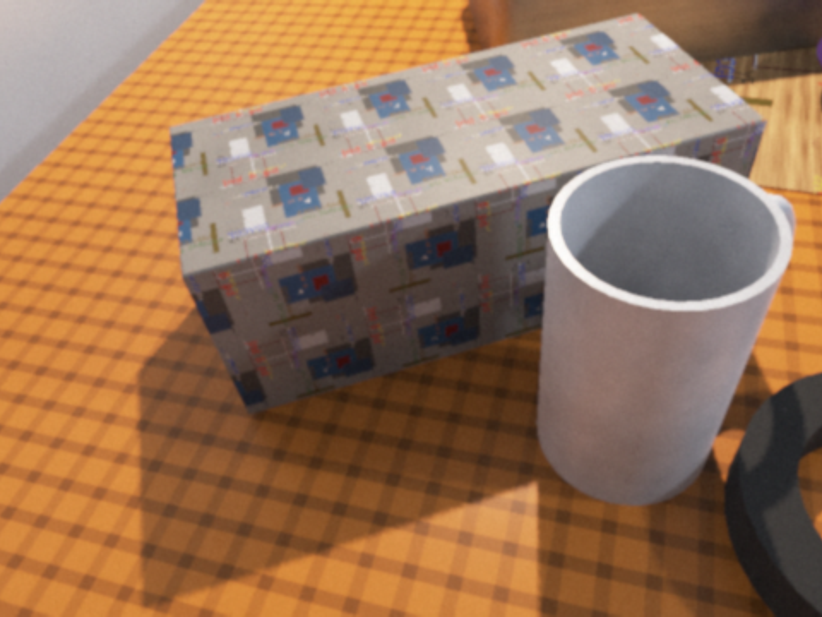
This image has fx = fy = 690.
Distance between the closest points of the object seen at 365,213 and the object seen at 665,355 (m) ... 0.026
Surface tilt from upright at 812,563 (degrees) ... 90
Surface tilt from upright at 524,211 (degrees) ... 0
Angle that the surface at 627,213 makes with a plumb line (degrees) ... 0
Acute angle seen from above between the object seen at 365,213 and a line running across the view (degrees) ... 16
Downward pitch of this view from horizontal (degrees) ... 47
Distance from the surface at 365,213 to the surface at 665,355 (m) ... 0.120
